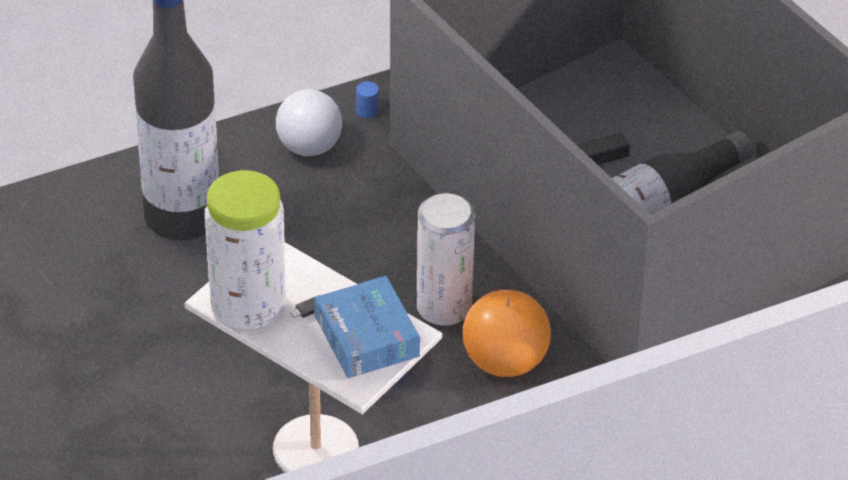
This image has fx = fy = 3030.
Order the jar at (245,250) and the block at (606,148) by distance to the camera: which is closest? -> That's the jar.
Estimate, in the real 3D scene, the distance from the jar at (245,250) to the block at (606,148). -> Straight line: 0.59 meters.
Check whether the distance from the camera to the can at (445,259) is below 4 meters. (Y/N) -> Y
The ball at (308,122) to the can at (445,259), how far? -> Roughly 0.26 meters in a straight line.
